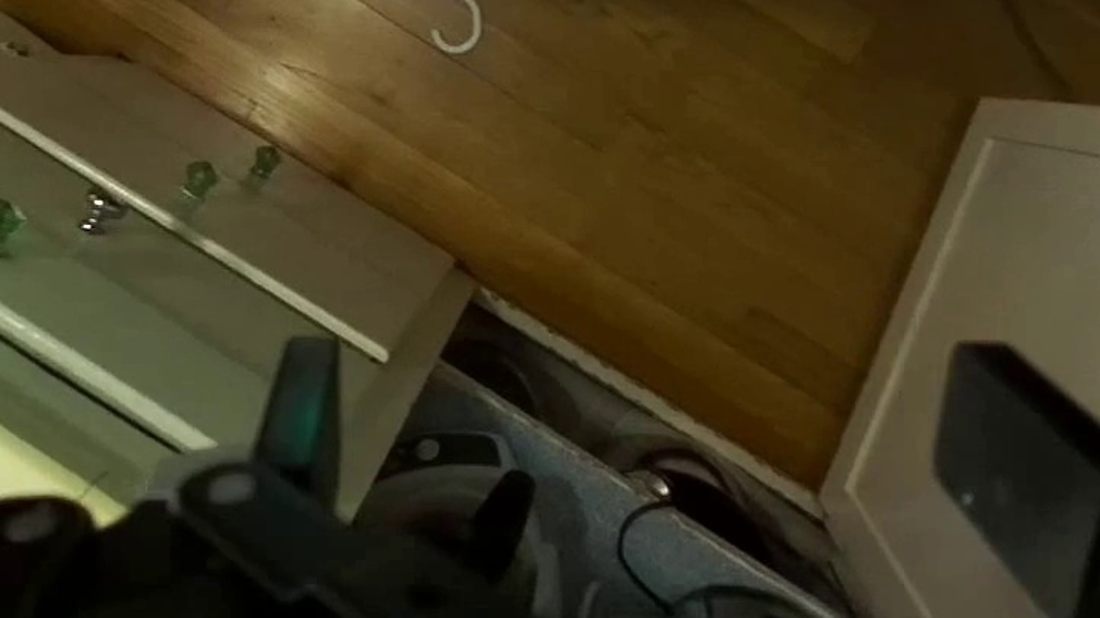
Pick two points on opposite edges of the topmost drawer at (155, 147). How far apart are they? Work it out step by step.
Actual size ≈ 45.5 cm
Endpoints: (10, 57), (419, 311)
Apparent size = √((419 - 10)² + (311 - 57)²) = 481 px
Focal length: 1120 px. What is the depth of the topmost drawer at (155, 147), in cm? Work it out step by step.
Distance = focal length · actual size / apparent size = 1120 · 45.5 / 481 = 105.9 cm
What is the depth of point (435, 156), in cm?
135.2
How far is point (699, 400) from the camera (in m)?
1.353
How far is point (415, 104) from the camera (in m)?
1.346
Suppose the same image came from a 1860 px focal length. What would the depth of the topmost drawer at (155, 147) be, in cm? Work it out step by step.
Distance = focal length · actual size / apparent size = 1860 · 45.5 / 481 = 175.9 cm
